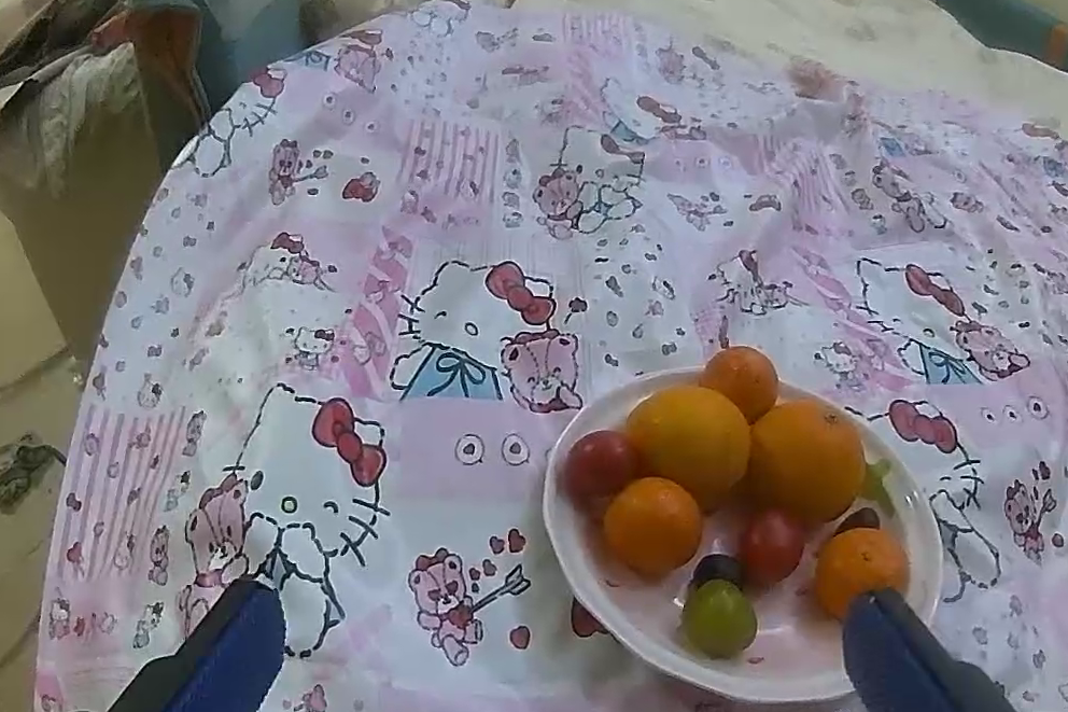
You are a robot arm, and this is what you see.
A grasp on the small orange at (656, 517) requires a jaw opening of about 0.042 m.
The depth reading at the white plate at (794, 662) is 0.256 m.
